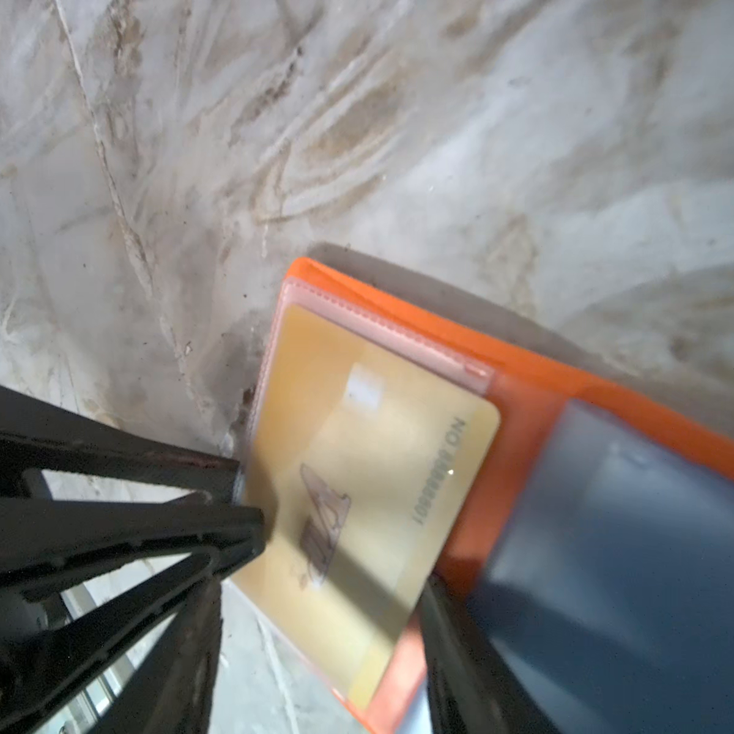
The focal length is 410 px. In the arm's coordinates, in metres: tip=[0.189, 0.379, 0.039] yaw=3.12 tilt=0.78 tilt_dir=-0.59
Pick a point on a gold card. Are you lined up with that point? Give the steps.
Gold card: at (372, 441)
Spot straight below the gripper: (345, 576)
Error right in the image: about 0.007 m
Error up in the image: about 0.034 m
Image right, in the arm's axes = (cos(yaw), sin(yaw)) = (cos(3.12), sin(3.12)) = (-1.000, 0.022)
Image up, in the arm's axes = (-sin(yaw), cos(yaw)) = (-0.022, -1.000)
Move = error right * image right + error up * image up = 0.007 * (-1.000, 0.022) + 0.034 * (-0.022, -1.000) = (-0.008, -0.034) m
New position = tip + move = (0.189, 0.379) + (-0.008, -0.034) = (0.181, 0.345) m
Distance to move = sqrt((-0.008)^2 + (-0.034)^2) = 0.035 m
Lined up (within 0.02 m)? 0.035 >= 0.02, so no
